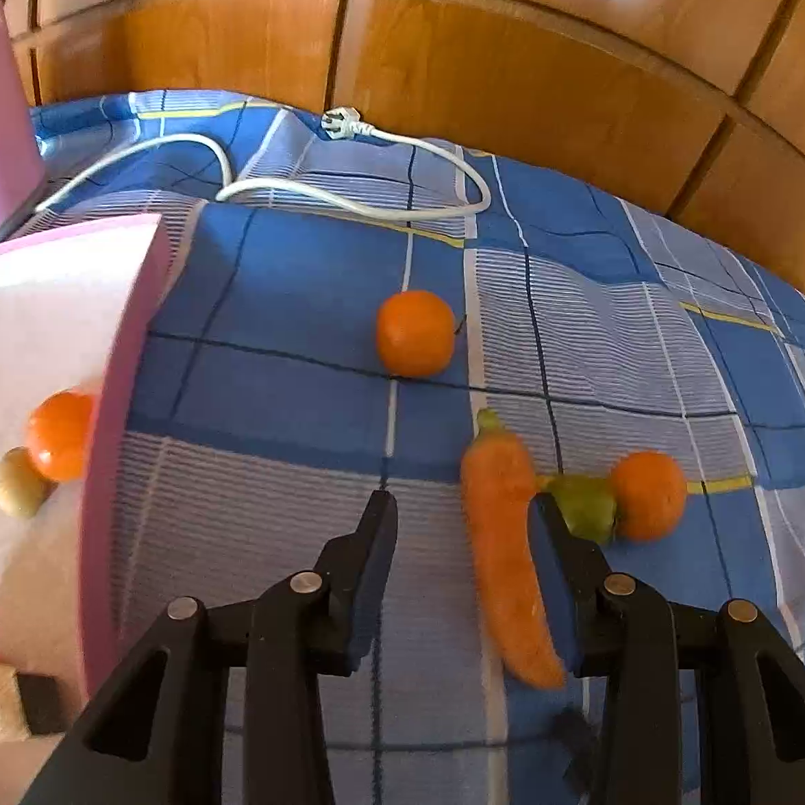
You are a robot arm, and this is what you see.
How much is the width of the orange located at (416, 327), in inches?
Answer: 1.3
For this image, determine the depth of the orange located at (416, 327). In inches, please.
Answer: 6.8
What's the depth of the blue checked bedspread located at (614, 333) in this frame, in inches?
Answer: 9.8
